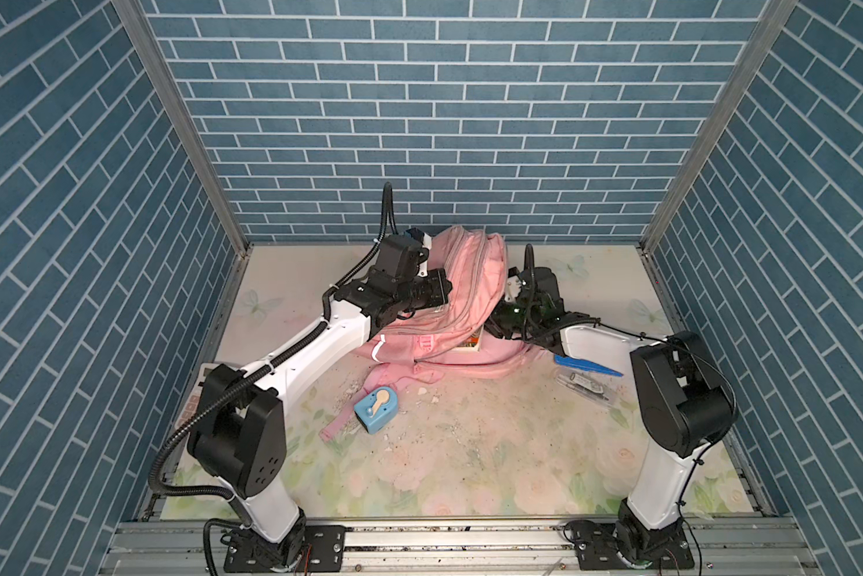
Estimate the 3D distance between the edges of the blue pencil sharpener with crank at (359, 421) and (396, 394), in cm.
8.8
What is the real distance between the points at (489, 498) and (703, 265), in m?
0.751
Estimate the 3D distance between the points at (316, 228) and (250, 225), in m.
0.191
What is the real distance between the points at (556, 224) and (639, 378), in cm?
75.3
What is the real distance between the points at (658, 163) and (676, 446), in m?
0.797
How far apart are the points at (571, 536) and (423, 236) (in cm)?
60.7
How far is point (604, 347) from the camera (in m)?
0.631
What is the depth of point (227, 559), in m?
0.737
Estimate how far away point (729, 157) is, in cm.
95.5
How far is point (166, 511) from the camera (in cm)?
79.7
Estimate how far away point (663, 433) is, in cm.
52.3
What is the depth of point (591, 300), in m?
1.131
